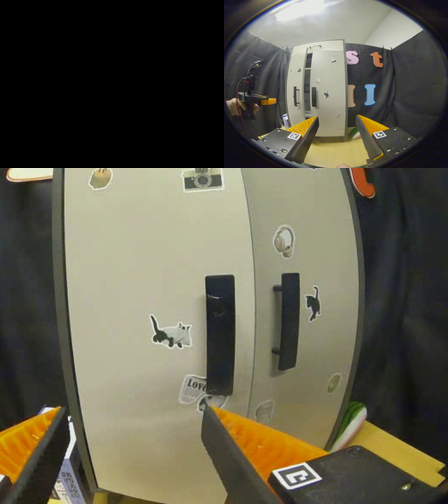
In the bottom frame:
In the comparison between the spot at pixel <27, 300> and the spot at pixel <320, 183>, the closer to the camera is the spot at pixel <320, 183>.
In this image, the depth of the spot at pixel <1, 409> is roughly 597 millimetres.
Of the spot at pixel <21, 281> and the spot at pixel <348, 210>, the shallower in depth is the spot at pixel <348, 210>.
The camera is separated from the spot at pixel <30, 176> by 459 millimetres.
